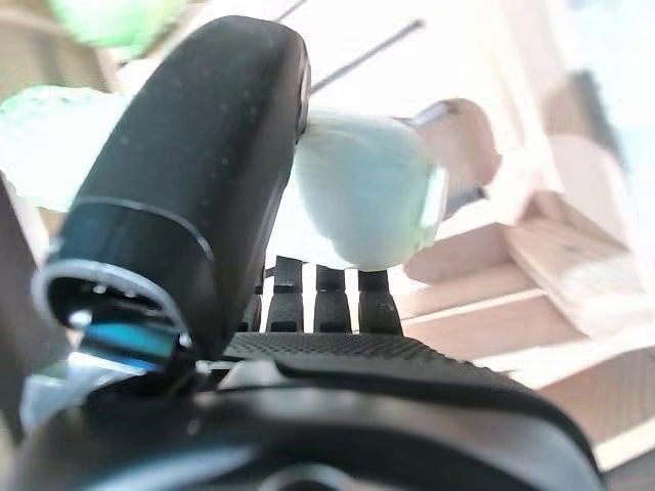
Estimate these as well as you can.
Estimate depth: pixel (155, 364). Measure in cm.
Somewhere near 5.2 centimeters.
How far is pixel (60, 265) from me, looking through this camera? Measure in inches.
Roughly 1.8 inches from the viewpoint.
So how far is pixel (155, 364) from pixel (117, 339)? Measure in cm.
It's about 0.8 centimeters.
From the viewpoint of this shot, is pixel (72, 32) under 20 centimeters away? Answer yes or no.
No
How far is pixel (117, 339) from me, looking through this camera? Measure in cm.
It's 5.2 centimeters away.
